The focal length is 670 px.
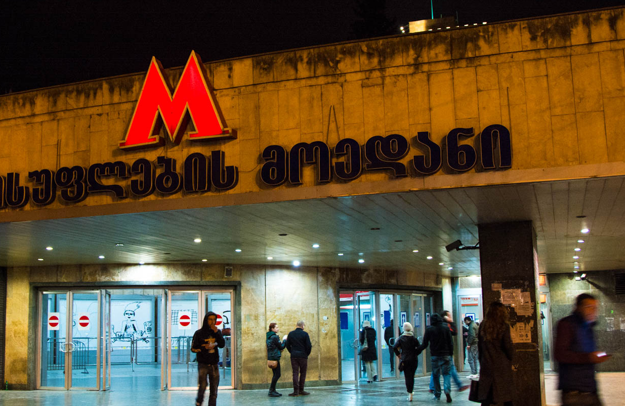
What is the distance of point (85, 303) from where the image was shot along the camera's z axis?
17392 mm

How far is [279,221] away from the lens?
36.3ft

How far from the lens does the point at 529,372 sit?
10258mm

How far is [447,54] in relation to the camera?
30.3ft

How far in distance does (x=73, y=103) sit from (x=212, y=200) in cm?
322

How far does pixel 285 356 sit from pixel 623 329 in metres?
11.1

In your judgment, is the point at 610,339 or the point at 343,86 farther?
the point at 610,339

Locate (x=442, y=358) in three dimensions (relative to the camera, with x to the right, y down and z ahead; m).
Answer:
(2.52, 3.01, 12.90)

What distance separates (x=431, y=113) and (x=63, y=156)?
6.09m

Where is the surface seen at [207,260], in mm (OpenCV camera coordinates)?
(-2634, 1456, 16628)

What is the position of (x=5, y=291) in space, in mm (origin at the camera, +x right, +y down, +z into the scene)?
(-8292, 2394, 17655)

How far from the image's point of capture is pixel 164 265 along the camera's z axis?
16913 mm

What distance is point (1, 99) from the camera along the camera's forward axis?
1159cm

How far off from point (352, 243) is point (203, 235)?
313 cm

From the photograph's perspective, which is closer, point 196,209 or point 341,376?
point 196,209

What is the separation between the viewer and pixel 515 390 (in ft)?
33.8

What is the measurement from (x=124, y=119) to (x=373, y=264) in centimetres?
895

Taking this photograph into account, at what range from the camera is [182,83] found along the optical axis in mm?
10369

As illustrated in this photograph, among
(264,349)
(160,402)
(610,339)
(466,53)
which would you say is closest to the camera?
(466,53)

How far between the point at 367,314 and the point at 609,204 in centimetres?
971

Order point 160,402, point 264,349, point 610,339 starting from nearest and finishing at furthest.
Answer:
point 160,402 → point 264,349 → point 610,339

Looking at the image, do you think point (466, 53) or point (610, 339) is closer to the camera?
point (466, 53)

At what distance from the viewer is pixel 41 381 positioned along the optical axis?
676 inches
